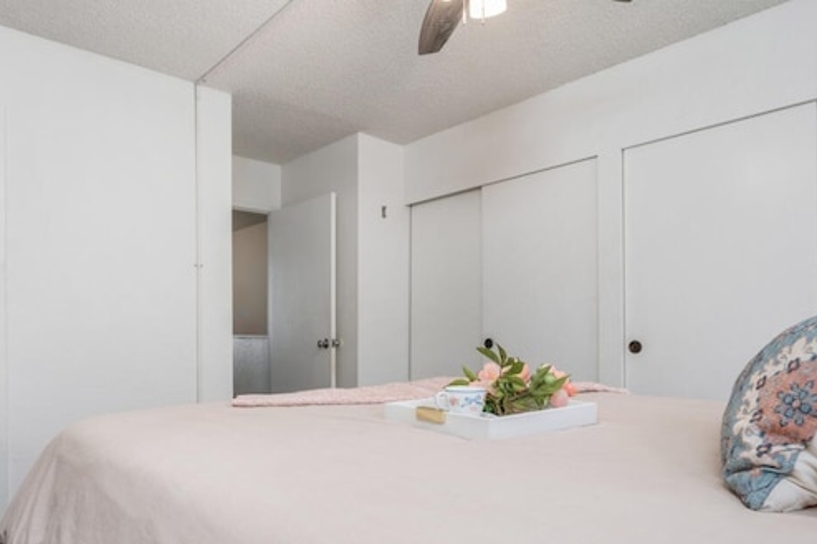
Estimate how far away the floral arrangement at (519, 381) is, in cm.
118.5
